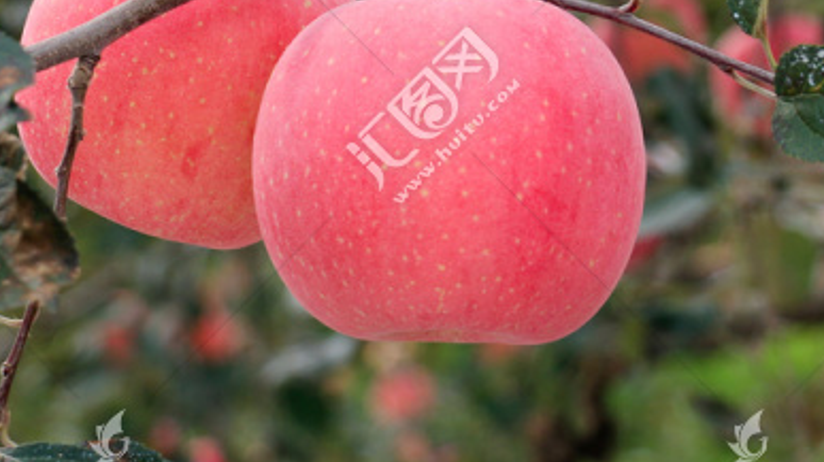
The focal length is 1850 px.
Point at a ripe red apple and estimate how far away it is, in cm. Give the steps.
Location: (450, 171)
Edges: (254, 154), (641, 184)
Span in the image = sqrt((641 - 254)**2 + (184 - 154)**2) = 388 px
True span ~ 9.0 cm
Depth = focal length * true span / span in the image = 1850 * 9.0 / 388 = 42.9 cm
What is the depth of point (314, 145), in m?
0.418
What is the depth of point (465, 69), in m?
0.421
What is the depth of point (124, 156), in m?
0.451
